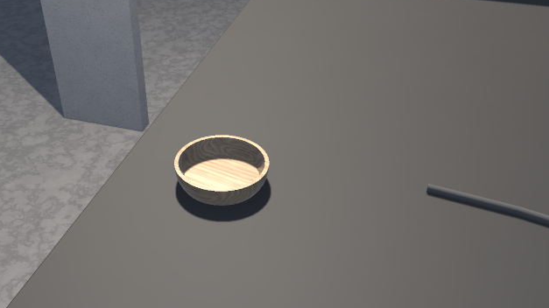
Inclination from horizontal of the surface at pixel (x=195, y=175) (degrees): 0 degrees
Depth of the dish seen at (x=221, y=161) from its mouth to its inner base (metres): 0.014 metres
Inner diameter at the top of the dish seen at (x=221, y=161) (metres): 0.062 metres
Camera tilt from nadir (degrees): 55 degrees
